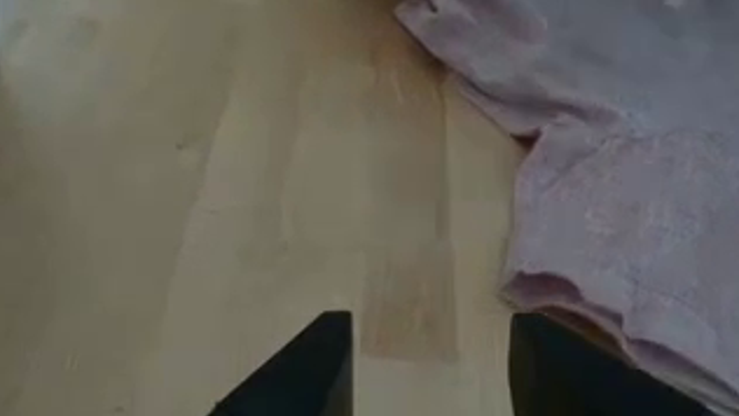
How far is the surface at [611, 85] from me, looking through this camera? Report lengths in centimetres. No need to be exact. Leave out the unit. 45
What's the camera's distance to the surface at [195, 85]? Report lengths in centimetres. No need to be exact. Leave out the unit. 44
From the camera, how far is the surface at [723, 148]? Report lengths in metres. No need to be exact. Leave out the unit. 0.43
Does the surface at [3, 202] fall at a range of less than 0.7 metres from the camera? Yep
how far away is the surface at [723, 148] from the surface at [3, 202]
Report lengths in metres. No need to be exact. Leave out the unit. 0.38
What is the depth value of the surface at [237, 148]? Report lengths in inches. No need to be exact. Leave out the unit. 16
